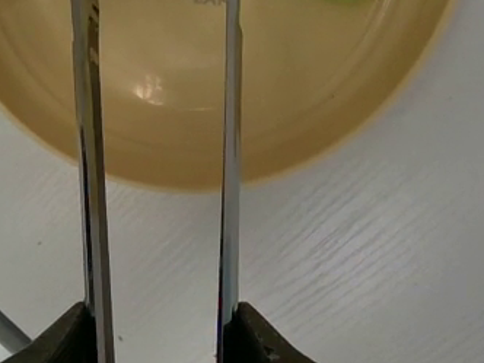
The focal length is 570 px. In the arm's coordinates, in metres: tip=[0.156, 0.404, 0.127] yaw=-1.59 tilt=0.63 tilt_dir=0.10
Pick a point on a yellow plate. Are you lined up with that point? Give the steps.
Yellow plate: pixel (325, 63)
Spot straight below the gripper: (185, 214)
Gap right in the image ≈ 0.057 m
Gap up in the image ≈ 0.066 m
Image right, in the arm's axes = (cos(yaw), sin(yaw)) = (cos(-1.59), sin(-1.59)) = (-0.019, -1.000)
Image up, in the arm's axes = (-sin(yaw), cos(yaw)) = (1.000, -0.019)
Move = gap right · image right + gap up · image up = 0.057 · (-0.019, -1.000) + 0.066 · (1.000, -0.019) = (0.065, -0.058) m
Target = tip + move = (0.156, 0.404) + (0.065, -0.058) = (0.221, 0.346) m
Length of the move = √(0.065² + (-0.058)²) = 0.087 m
Lined up (within 0.02 m)? 0.087 ≥ 0.02, so no
